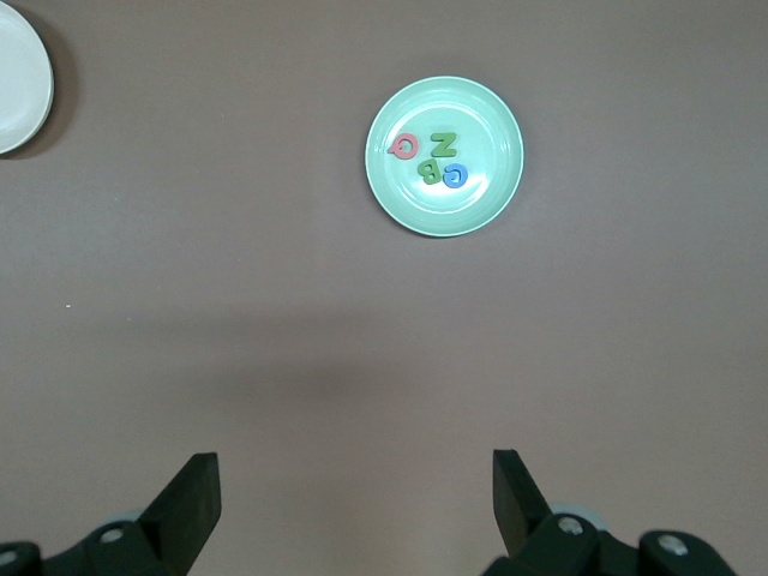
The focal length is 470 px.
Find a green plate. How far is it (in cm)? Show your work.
Position in the image: (444, 147)
Edge pixels: (444, 77), (444, 235)
Span in the image = 235 − 77 = 158 px
Physical span ≈ 19.8 cm
Depth = focal length × physical span / span in the image = 470 × 19.8 / 158 = 58.9 cm
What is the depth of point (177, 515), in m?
0.119
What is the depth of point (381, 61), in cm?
59.7
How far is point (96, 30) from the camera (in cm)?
60.4
